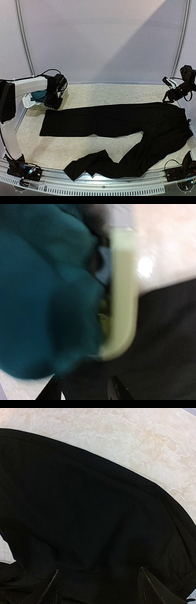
Q1. The trouser leg at [181, 347], relative to the gripper: left side or right side?
A1. right

Q2. how far away is the trouser leg at [181, 347] from the camera in this shot
Report lengths in cm.
A2. roughly 13.3 centimetres

